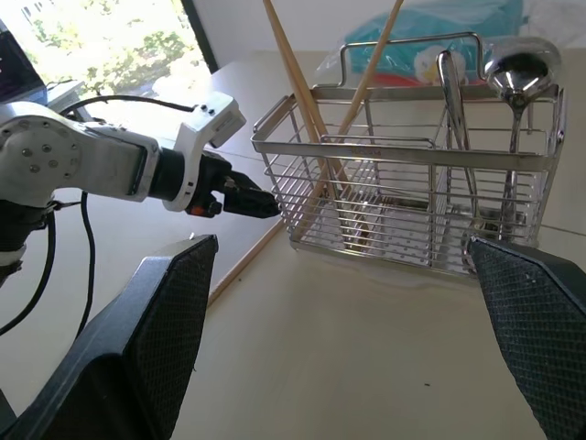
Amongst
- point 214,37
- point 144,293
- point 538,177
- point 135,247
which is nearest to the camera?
point 144,293

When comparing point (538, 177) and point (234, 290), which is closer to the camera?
point (538, 177)

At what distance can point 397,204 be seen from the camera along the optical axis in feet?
1.237

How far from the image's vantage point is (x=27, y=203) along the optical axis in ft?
0.827

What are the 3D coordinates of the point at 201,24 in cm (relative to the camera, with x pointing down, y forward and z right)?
(-64.8, 119.0, -28.8)

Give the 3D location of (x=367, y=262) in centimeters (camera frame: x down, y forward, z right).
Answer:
(4.1, 34.8, 7.6)

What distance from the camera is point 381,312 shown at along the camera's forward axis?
0.999ft

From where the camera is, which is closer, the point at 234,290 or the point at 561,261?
the point at 561,261

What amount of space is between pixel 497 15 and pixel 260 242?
50.8 centimetres

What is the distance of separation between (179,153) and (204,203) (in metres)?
0.054

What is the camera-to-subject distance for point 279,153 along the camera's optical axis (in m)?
0.283

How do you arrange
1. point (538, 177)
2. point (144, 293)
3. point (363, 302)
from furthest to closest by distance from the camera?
point (363, 302), point (538, 177), point (144, 293)

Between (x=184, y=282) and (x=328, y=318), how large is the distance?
25.5 centimetres

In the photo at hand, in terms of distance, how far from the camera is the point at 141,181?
294 millimetres

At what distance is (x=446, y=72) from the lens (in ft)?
0.747

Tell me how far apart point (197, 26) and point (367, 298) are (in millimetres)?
1205

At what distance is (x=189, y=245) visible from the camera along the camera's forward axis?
0.088m

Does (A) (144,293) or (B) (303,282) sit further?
(B) (303,282)

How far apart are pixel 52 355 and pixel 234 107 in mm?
311

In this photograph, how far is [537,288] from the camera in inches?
2.80

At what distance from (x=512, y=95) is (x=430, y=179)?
75mm

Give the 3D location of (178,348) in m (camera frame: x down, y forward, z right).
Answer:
(0.026, 0.072, -0.022)

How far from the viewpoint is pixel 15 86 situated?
0.981 metres
